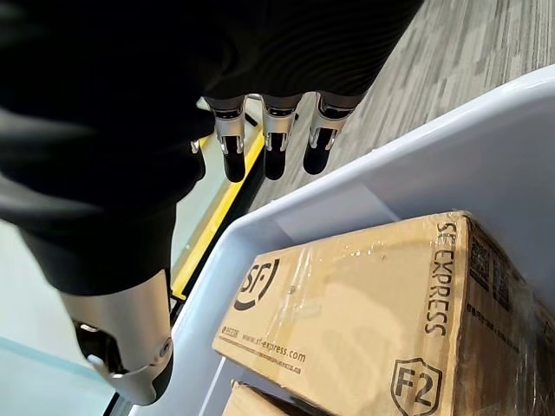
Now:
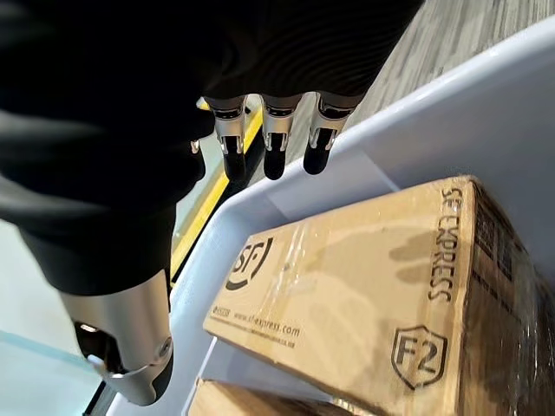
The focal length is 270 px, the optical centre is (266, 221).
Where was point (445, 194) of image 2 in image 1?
[440, 228]
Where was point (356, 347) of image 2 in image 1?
[359, 376]
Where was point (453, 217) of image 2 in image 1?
[448, 252]
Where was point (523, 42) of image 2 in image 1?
[506, 95]
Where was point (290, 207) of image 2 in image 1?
[295, 231]
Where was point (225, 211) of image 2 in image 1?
[232, 231]
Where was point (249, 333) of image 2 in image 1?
[257, 355]
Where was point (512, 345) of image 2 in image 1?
[508, 374]
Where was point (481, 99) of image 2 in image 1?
[469, 144]
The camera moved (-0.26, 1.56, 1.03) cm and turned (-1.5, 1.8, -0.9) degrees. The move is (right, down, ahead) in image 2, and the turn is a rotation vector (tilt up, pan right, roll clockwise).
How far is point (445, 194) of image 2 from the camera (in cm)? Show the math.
Match in image 1: (440, 228)
Lens distortion: small
Corrected for the turn = (440, 228) rotated by (1.5, -1.8, 0.9) degrees = (428, 223)
Disparity in y = 223 - 194 = 29 px
Pixels from centre = 223 - 221 = 2 px
Depth = (focal length · move down - pixels from centre · move ahead) / disparity = (270 · 1.56 - 2 · 1.03) / 29 = (421.2 - 2.06) / 29 = 419.14 / 29 = 14.5 cm
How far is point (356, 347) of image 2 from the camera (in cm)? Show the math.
Match in image 1: (359, 376)
Lens distortion: small
Corrected for the turn = (359, 376) rotated by (1.5, -1.8, 0.9) degrees = (346, 367)
Disparity in y = 367 - 347 = 20 px
Pixels from centre = 367 - 221 = 146 px
Depth = (focal length · move down - pixels from centre · move ahead) / disparity = (270 · 1.56 - 146 · 1.03) / 20 = (421.2 - 150.38) / 20 = 270.82 / 20 = 13.5 cm
